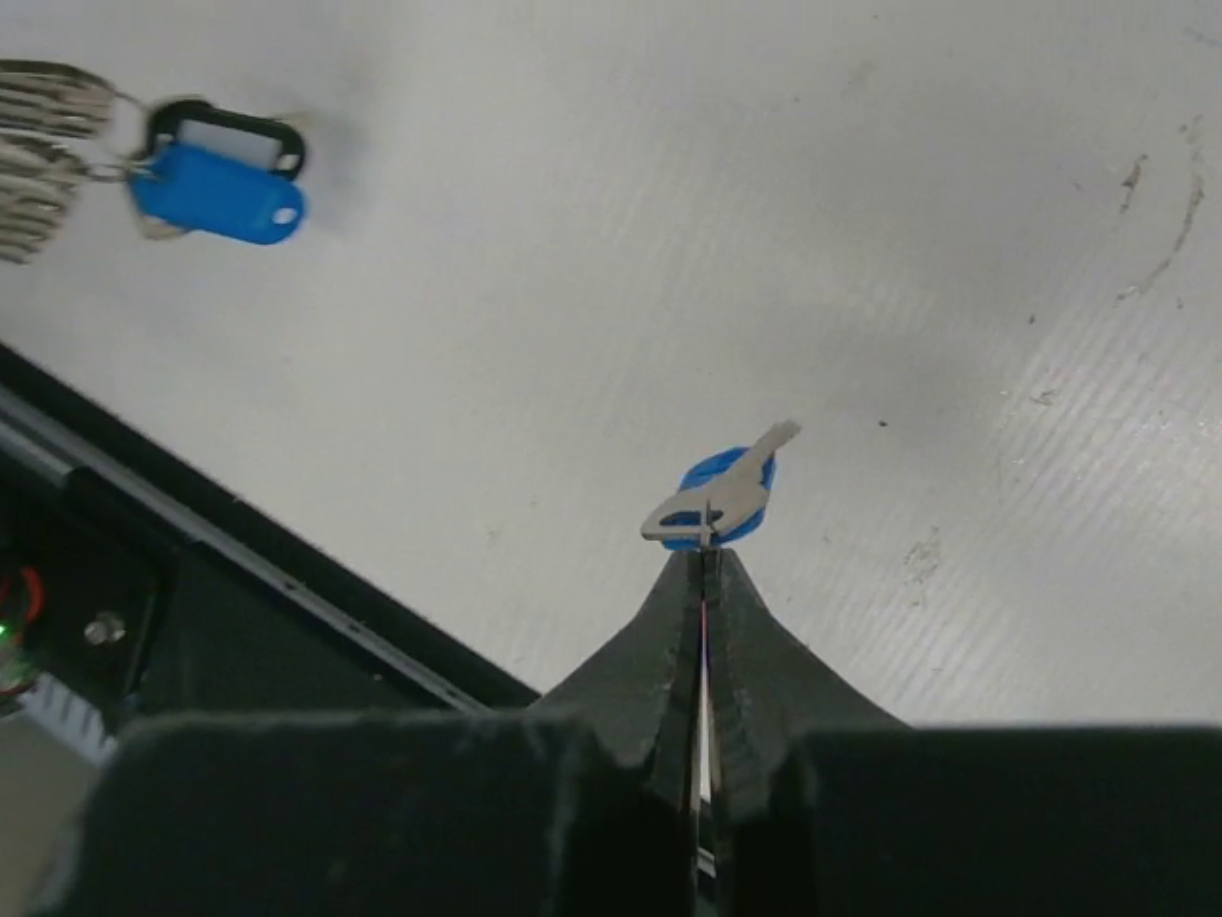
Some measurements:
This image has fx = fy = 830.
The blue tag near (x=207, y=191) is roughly 2.0 centimetres across.
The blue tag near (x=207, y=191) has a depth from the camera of 21.7 centimetres.
